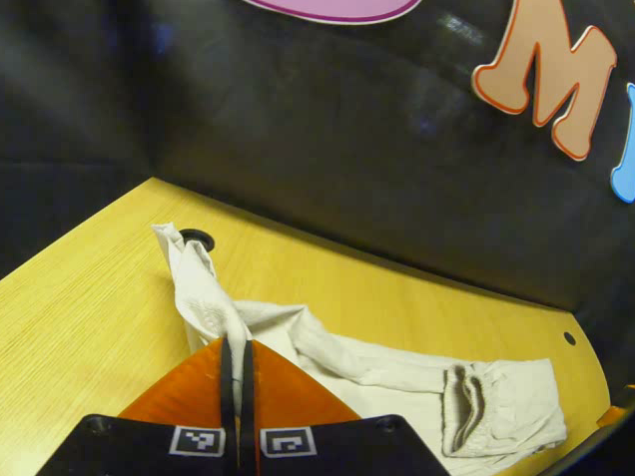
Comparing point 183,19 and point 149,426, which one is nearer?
point 149,426

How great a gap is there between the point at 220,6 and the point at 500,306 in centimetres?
72.3

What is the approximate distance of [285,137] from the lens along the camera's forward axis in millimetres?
400

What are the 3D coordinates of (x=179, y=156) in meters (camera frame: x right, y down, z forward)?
(-0.205, -0.139, 0.431)

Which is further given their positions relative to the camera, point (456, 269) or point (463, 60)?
point (456, 269)

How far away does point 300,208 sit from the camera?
47.9 centimetres

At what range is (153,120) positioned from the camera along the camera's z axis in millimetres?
385

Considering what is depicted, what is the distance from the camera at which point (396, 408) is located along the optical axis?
27.7 centimetres

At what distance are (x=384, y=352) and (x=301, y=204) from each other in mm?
267

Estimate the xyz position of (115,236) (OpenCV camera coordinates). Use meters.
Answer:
(-0.244, 0.003, 0.334)

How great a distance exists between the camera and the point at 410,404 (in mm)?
285

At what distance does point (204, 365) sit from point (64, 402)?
0.17 m

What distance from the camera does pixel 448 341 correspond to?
15.99 inches

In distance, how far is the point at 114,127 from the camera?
37.4 centimetres

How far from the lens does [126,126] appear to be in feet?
1.25

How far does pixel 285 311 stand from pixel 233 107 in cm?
29.4

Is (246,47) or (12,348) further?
(246,47)

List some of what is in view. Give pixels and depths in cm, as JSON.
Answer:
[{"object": "wooden table", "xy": [55, 338], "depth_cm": 18.9}, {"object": "cream trousers", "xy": [404, 382], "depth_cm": 30.3}]
